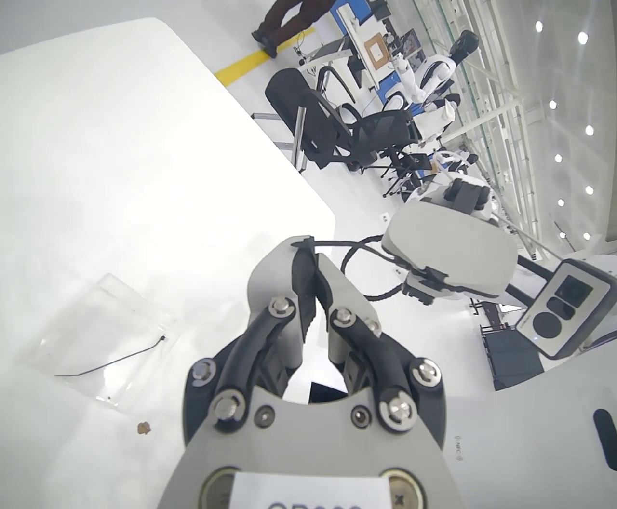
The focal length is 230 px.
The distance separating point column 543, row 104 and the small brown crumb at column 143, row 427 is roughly 6.88 metres.
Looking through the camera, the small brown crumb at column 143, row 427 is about 0.22 metres away.
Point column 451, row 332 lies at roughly 3.69 metres from the camera.
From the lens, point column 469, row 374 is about 3.60 metres away.
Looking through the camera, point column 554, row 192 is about 4.68 metres away.
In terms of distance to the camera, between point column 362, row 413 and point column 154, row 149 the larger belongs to point column 154, row 149.
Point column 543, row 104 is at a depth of 4.09 metres.
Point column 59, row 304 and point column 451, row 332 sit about 4.46 metres from each other.
